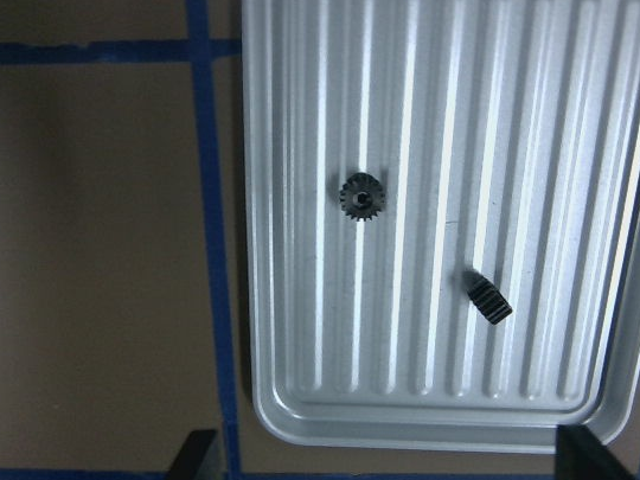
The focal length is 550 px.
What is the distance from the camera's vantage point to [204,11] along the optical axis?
0.252 metres

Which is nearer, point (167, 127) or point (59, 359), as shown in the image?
point (167, 127)

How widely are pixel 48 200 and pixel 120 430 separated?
0.454ft

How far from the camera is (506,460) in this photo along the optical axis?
1.026 feet

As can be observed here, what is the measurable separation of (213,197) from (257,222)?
0.085ft

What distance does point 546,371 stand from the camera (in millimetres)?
293

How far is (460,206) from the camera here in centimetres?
26.9

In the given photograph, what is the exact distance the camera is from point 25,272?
0.979 feet

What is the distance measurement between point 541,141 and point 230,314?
0.180 meters

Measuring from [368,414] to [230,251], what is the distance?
120 millimetres

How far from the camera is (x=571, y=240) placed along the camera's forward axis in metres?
0.270

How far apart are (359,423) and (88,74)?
22.9 cm

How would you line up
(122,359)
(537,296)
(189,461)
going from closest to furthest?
(189,461)
(537,296)
(122,359)

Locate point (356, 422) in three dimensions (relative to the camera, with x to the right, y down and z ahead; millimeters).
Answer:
(20, 103, 310)

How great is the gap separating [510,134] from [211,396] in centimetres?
21.2

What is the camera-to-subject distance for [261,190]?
0.883 ft

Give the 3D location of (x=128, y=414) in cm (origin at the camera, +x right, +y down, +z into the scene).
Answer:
(-11.0, 10.0, 32.1)

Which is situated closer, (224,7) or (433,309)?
(224,7)

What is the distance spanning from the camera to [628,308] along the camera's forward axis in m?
0.278

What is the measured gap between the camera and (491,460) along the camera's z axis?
1.028 feet

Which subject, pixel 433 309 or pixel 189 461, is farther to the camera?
pixel 433 309

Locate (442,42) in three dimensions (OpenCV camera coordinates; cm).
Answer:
(5.5, -8.9, 24.6)

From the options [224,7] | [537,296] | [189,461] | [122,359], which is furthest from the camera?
[122,359]
